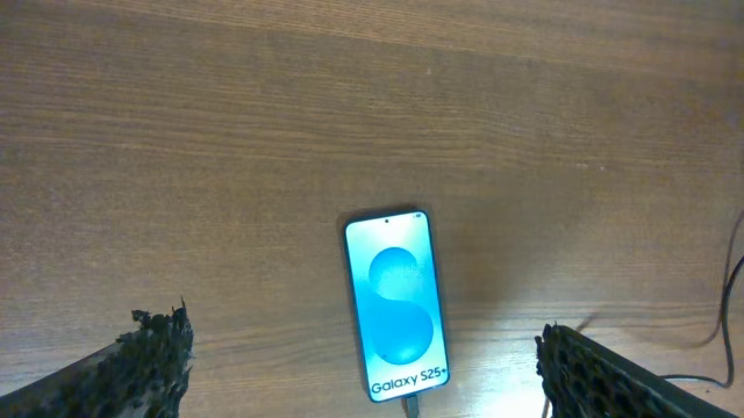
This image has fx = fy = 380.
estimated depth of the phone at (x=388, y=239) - 32 centimeters
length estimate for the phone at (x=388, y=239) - 16 centimeters
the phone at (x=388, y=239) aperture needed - 7 centimeters
